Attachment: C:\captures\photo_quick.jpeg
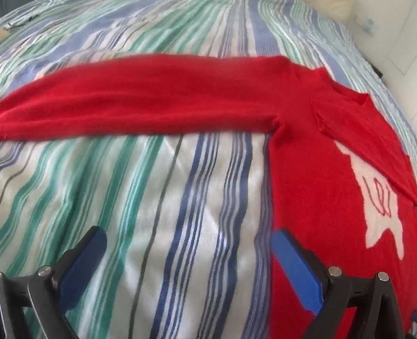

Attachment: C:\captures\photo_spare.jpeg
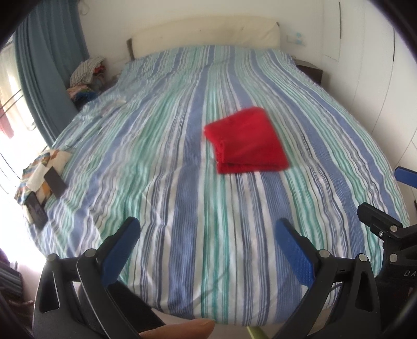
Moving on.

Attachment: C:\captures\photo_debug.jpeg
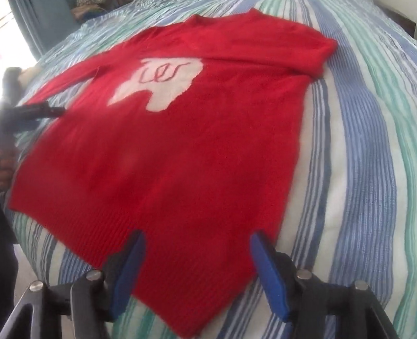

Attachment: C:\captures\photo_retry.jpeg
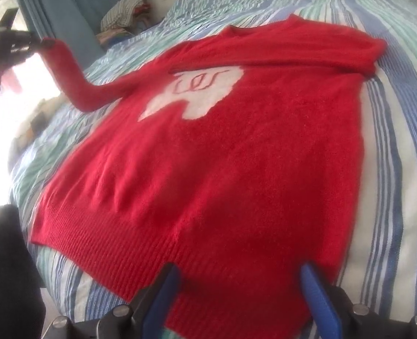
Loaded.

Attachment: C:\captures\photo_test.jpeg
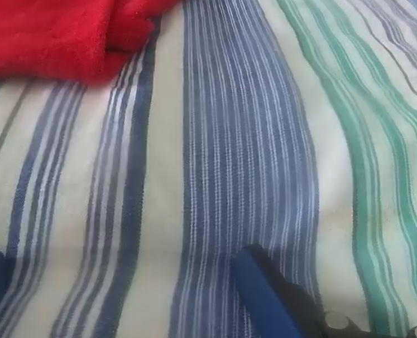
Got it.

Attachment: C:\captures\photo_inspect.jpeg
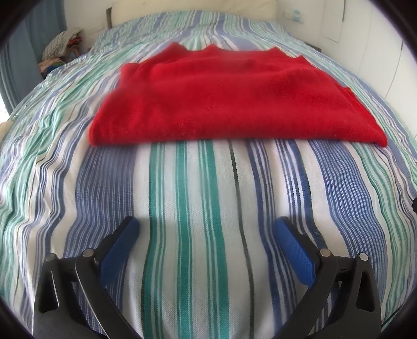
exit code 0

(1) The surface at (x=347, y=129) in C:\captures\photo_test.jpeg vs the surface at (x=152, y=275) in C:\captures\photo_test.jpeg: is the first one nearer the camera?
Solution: no
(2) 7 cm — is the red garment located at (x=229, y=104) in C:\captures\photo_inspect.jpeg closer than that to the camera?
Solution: no
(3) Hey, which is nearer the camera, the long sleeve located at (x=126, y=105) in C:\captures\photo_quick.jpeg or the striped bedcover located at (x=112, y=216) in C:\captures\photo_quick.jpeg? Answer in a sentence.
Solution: The closer one is the striped bedcover.
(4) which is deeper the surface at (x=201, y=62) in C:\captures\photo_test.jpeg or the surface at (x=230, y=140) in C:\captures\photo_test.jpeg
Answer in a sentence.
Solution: It would be the surface at (x=201, y=62) in C:\captures\photo_test.jpeg.
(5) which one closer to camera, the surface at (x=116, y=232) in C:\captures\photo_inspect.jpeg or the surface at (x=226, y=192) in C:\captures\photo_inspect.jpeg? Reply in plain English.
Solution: The surface at (x=116, y=232) in C:\captures\photo_inspect.jpeg, by the look of it.
